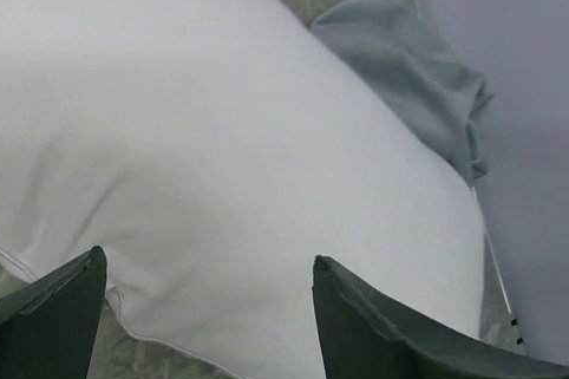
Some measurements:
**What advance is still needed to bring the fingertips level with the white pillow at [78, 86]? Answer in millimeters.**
122 mm

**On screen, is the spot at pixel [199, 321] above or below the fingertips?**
below

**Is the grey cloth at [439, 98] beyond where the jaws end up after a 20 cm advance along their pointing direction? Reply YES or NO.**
YES

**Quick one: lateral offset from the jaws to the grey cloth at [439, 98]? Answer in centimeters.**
right: 21.6 cm

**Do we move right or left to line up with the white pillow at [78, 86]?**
left

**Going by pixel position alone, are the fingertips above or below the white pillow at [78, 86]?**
below

